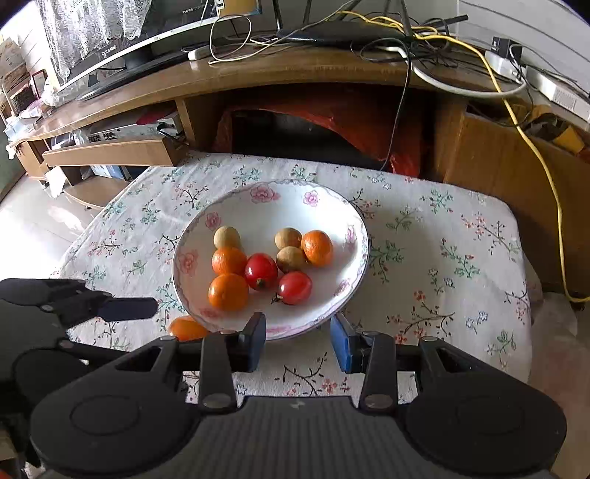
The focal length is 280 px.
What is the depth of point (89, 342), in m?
0.228
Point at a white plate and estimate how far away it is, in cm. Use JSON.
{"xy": [261, 208], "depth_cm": 30.1}
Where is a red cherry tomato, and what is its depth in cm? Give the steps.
Location: (261, 273)
Opposite edges: (261, 252), (261, 290)
Size in pixels = 290 - 252 = 38 px
Physical size ≈ 3.3 cm
Depth = focal length × physical size / size in pixels = 280 × 3.3 / 38 = 24.3 cm
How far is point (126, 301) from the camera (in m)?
0.176
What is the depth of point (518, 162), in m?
0.234
